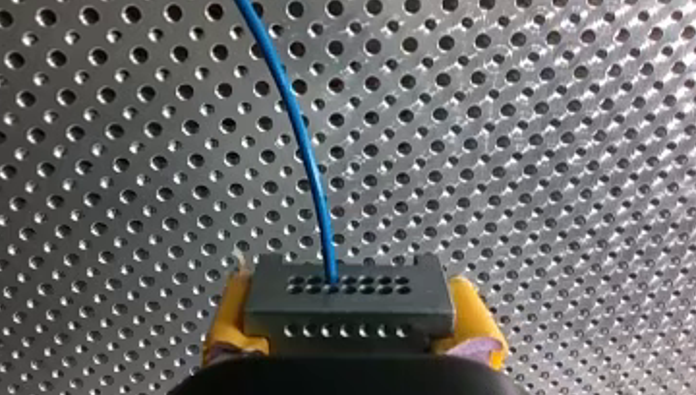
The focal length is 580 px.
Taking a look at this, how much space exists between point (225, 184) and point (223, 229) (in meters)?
0.03

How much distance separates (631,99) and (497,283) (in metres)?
0.14

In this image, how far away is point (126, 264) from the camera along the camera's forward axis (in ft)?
1.16

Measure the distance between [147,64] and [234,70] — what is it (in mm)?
44

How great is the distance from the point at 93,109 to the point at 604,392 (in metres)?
0.43

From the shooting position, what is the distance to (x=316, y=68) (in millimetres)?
317

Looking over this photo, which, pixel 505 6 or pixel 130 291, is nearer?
pixel 505 6

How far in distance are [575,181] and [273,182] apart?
19.2 centimetres

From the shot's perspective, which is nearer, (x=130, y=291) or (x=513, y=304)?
(x=130, y=291)

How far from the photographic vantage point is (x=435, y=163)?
35.1 cm

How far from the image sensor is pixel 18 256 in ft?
1.12

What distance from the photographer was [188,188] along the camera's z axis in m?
0.34

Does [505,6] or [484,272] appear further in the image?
[484,272]

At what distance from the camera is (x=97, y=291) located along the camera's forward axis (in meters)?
0.36

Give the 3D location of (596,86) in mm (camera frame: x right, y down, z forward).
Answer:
(145, -65, 344)

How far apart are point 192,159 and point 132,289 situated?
0.320 feet

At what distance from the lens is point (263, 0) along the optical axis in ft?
0.96

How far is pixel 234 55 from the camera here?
0.30 m

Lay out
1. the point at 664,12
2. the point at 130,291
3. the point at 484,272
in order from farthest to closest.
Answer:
the point at 484,272 → the point at 130,291 → the point at 664,12

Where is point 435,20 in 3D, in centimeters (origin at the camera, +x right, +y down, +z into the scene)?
(4.6, -9.3, 31.1)

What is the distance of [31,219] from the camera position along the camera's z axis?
0.33m

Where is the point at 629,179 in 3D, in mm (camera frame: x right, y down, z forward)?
(181, -12, 379)

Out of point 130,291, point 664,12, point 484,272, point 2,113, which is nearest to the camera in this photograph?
point 2,113
